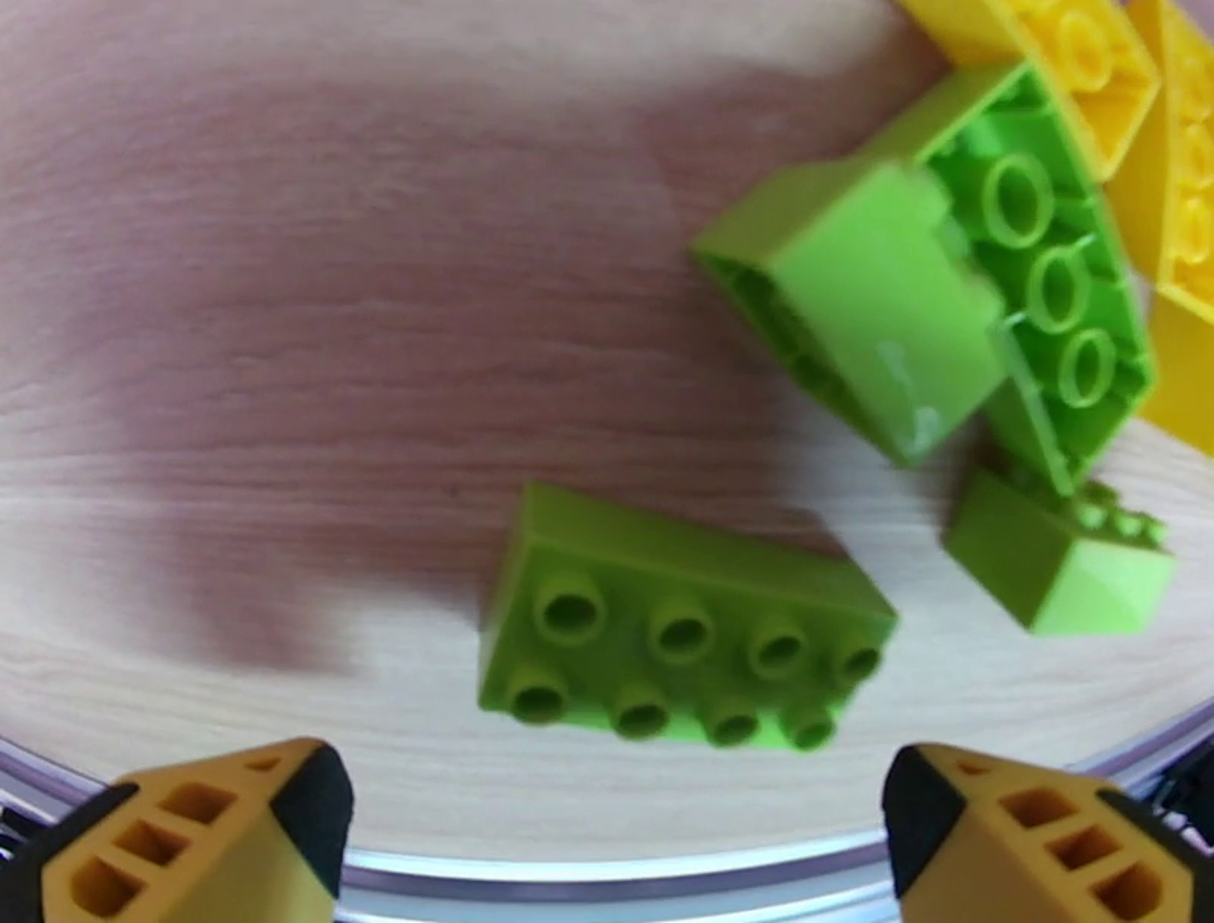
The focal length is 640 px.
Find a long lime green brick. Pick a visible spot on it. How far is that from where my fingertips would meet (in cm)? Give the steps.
Where the fingertips would meet: pixel (627, 787), depth ≈ 9.0 cm
Long lime green brick: pixel (635, 623), depth ≈ 8.7 cm
Forward = object depth - fingertip depth = 8.7 - 9.0 = -0.3 cm
Right of the fingertips ≈ 0.1 cm
Down from the fingertips ≈ -2.8 cm
Distance = sqrt(forward^2 + right^2 + down^2) = sqrt((-0.3)^2 + 0.1^2 + (-2.8)^2) = 2.8 cm
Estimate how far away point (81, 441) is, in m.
0.083
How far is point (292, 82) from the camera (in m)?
0.068
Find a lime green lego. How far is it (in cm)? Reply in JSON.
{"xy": [988, 132], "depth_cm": 7.0}
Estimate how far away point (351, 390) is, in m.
0.089
